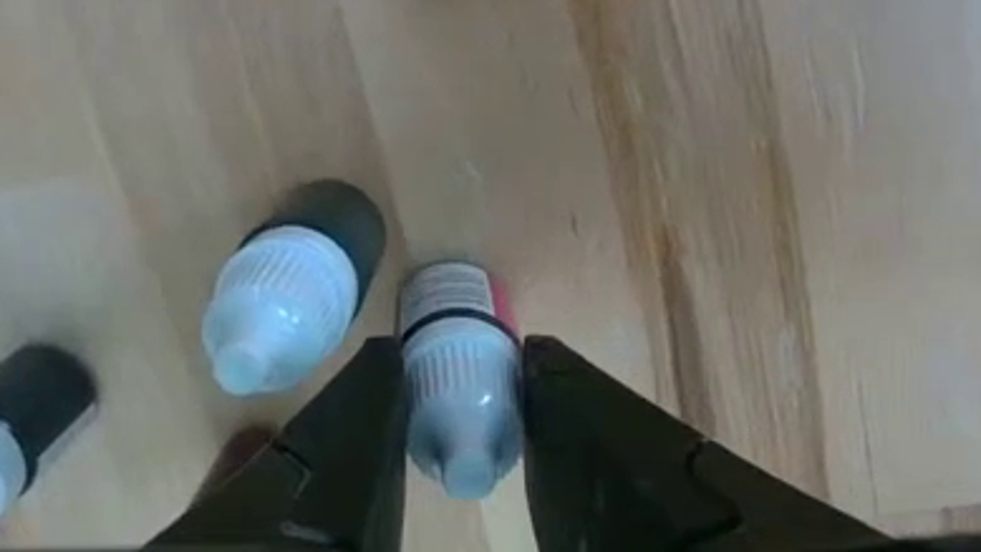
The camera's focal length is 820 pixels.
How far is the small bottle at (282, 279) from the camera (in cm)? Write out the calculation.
Real size ≈ 1.7 cm
Edges: (245, 242), (341, 338)
Size in pixels = √((341 − 245)² + (338 − 242)²) = 136 px
Depth = focal length × real size / size in pixels = 820 × 1.7 / 136 = 10.2 cm
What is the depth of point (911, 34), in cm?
11.4
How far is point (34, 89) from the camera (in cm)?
13.3
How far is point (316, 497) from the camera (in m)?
0.065
